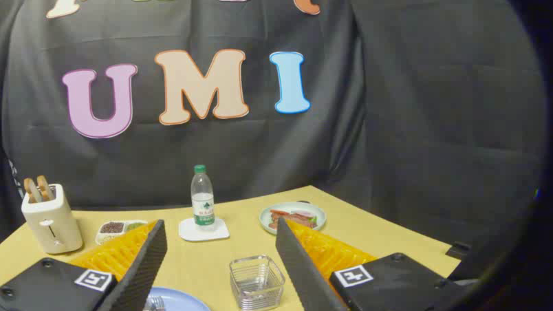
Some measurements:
I need to know: is the spot at pixel <230, 73> over 0.4 metres from the camera? Return a boolean.
True
Kindly provide the distance between the spot at pixel <230, 73> and the spot at pixel <395, 25>.
Approximately 0.828 metres
Need depth of the spot at pixel <132, 64> from the camera.
Approximately 0.624 metres
Compute the depth of the spot at pixel <47, 45> in camera coordinates.
Approximately 0.421 metres
Which of these two is further from the camera: the spot at pixel <292, 101>, the spot at pixel <72, 121>?
The spot at pixel <292, 101>
What is the direct line distance between the spot at pixel <47, 45> and the spot at pixel <274, 184>?
Approximately 1.190 metres
What's the distance to the spot at pixel <395, 25> from the camera position?
Approximately 0.775 metres
